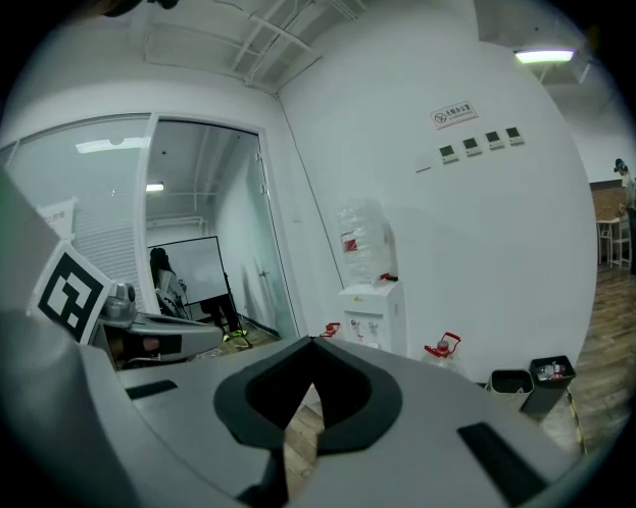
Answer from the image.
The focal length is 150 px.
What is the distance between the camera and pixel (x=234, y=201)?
2389 mm
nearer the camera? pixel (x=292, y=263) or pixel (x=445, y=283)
Pixel (x=445, y=283)
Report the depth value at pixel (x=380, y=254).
771 mm
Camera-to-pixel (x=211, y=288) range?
1922 mm
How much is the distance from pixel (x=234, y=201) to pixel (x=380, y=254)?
2555 mm
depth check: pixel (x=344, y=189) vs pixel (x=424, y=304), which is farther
Pixel (x=344, y=189)
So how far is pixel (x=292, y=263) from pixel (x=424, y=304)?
980 mm
